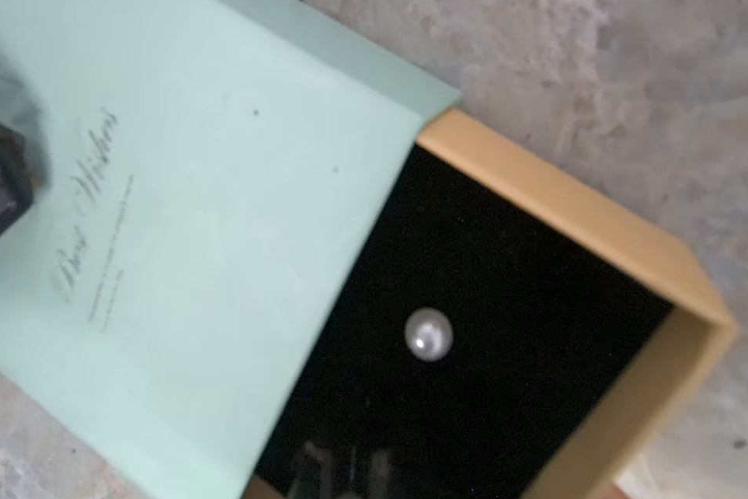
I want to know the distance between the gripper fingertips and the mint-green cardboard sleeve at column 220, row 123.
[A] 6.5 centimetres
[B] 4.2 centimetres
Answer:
[A]
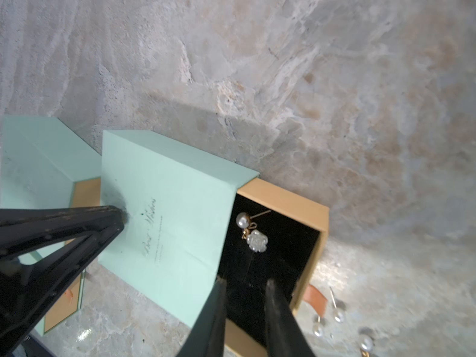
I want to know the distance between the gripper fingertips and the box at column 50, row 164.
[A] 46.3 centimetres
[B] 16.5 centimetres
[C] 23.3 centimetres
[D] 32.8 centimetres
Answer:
[B]
